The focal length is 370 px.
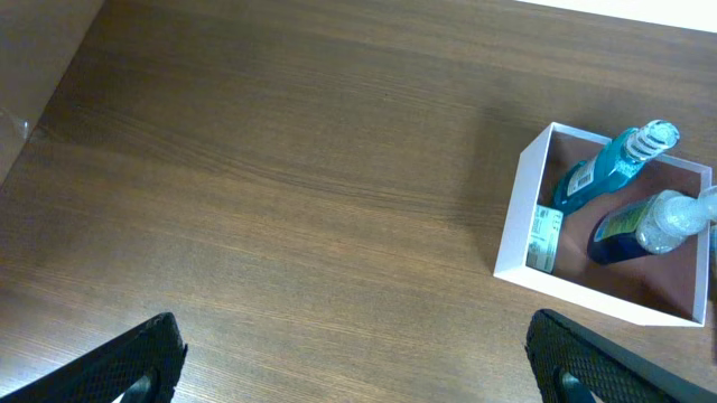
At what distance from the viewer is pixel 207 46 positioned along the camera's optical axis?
1.964 ft

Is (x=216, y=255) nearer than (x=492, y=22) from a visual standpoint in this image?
Yes

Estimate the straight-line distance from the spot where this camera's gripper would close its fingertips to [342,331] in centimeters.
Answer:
38.8

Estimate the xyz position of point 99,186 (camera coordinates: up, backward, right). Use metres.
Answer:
(0.023, -0.522, -0.380)

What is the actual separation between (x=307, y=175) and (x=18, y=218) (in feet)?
1.35

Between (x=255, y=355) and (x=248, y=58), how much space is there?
45.1 cm

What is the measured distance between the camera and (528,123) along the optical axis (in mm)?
552

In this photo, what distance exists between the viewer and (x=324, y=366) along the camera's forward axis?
1.469ft

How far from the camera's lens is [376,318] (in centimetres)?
46.5

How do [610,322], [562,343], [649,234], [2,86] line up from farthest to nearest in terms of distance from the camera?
[2,86], [610,322], [649,234], [562,343]

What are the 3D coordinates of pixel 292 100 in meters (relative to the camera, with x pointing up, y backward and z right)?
(0.159, -0.565, -0.107)

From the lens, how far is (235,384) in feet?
1.45

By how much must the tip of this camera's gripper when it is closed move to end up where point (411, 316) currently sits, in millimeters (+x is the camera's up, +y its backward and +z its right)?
(-112, -371, 65)

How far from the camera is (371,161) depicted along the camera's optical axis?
533 millimetres

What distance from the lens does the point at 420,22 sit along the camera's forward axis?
24.12 inches

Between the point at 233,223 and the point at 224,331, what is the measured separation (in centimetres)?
14.3

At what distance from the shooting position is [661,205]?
15.30 inches

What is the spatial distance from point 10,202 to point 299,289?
437 mm

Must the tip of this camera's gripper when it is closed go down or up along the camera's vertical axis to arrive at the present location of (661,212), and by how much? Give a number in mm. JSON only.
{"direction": "up", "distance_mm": 23}

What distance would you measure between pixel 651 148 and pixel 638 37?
375 millimetres

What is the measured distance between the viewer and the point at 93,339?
45.7 cm

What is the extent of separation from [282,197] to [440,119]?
26.4cm

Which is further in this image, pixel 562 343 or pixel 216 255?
pixel 216 255

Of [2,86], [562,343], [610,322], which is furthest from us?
[2,86]

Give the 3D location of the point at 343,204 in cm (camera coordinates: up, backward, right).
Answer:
(-0.2, -51.3, -2.5)

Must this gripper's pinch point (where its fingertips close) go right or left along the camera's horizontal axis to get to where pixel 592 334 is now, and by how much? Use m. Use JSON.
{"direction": "right", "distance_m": 0.051}

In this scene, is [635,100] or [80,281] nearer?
[80,281]
